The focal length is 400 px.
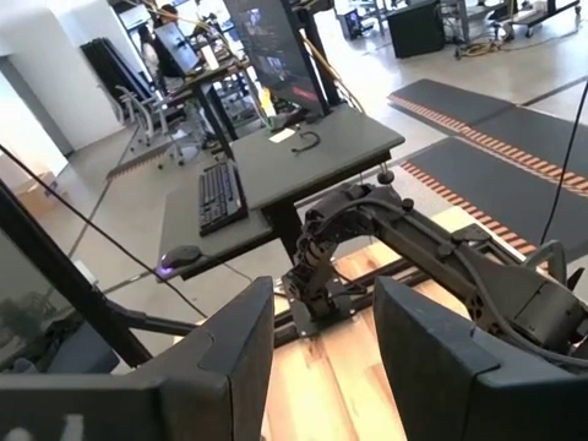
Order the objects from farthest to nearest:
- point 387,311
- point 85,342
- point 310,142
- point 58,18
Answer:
1. point 58,18
2. point 85,342
3. point 310,142
4. point 387,311

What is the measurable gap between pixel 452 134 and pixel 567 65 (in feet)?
4.267

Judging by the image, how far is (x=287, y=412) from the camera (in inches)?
27.13

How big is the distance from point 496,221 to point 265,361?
233.4 centimetres

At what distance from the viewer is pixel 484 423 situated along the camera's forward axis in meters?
0.056

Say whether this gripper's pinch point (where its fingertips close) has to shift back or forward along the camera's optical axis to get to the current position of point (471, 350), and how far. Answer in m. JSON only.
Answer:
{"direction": "back", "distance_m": 0.044}

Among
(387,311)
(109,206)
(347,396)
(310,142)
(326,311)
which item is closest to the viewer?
(387,311)

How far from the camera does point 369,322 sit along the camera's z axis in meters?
0.787

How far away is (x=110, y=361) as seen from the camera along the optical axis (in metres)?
1.553

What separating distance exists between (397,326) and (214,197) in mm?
1278

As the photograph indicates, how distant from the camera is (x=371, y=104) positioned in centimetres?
430.4

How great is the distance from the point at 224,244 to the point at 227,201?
0.192 metres

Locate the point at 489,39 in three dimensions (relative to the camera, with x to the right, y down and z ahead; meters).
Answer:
(2.277, -2.108, 4.634)

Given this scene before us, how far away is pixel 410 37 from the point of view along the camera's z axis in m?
5.154

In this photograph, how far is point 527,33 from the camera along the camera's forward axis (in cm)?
436.8

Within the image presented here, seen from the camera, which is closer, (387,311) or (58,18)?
(387,311)

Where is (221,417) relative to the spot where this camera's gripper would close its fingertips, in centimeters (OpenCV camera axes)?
(-1.9, 0.8, -5.5)

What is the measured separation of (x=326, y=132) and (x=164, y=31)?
2.805 meters

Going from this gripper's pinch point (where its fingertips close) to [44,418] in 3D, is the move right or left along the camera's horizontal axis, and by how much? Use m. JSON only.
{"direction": "left", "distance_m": 0.031}

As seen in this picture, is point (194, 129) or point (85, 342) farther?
point (194, 129)

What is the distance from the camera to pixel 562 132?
2605mm

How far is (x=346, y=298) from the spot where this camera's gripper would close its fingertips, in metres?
0.742

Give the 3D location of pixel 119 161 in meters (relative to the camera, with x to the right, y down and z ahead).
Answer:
(-2.486, -0.843, 5.610)

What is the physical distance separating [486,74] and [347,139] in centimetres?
339.1

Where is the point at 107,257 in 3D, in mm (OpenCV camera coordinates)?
(-1656, 332, 3484)

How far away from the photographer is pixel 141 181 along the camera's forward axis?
4.856m

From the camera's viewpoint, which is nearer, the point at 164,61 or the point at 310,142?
the point at 310,142
